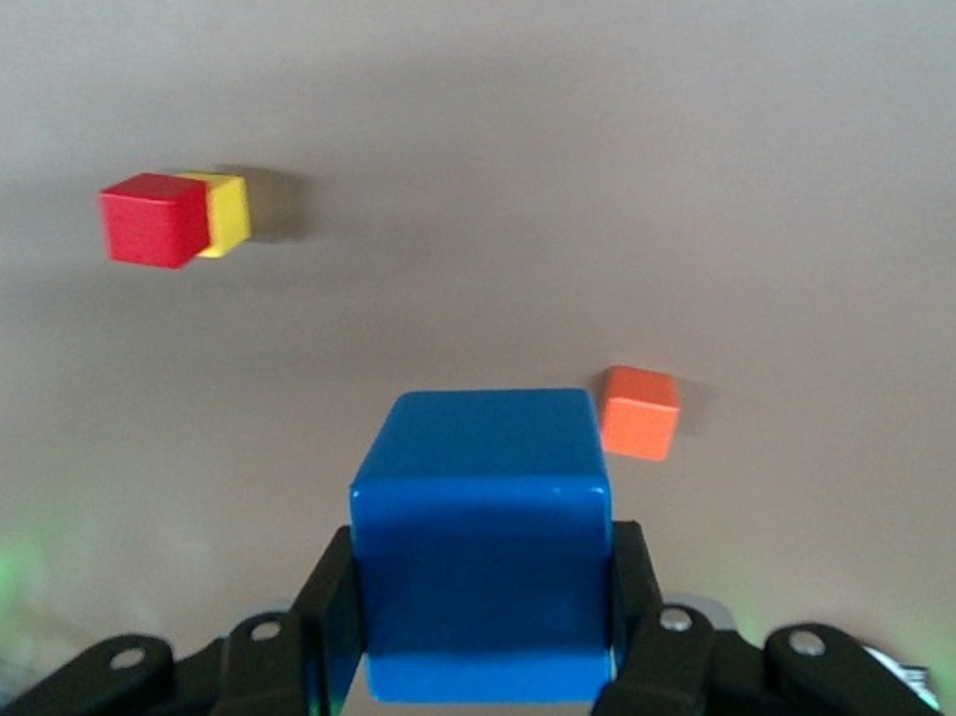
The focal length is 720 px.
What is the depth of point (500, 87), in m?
0.50
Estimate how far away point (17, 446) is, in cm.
68.3
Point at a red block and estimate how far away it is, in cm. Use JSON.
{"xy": [155, 214], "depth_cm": 45.0}
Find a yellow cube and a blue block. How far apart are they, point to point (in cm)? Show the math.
Yellow cube: at (229, 223), depth ≈ 52.9 cm
Blue block: at (479, 494), depth ≈ 13.0 cm
Difference in the image plane ≈ 23.6 cm
Depth difference = 52.9 - 13.0 = 39.9 cm
Straight-line distance = sqrt(difference in the image plane^2 + depth difference^2) = sqrt(23.6^2 + 39.9^2) = 46.4 cm
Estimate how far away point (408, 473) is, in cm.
13.4
